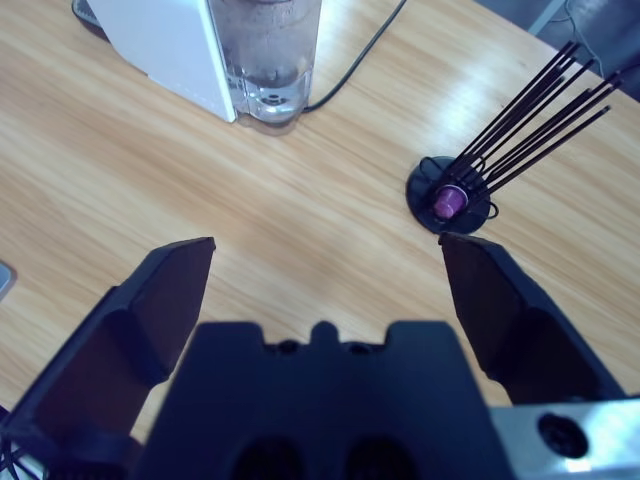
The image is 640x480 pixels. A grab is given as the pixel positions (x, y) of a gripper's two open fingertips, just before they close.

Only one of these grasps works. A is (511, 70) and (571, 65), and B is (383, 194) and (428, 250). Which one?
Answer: A

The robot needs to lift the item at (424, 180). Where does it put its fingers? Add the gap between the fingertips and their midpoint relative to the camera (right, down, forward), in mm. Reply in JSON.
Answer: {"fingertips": [[521, 66], [585, 131]], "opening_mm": 70, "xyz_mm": [172, -119, 223]}

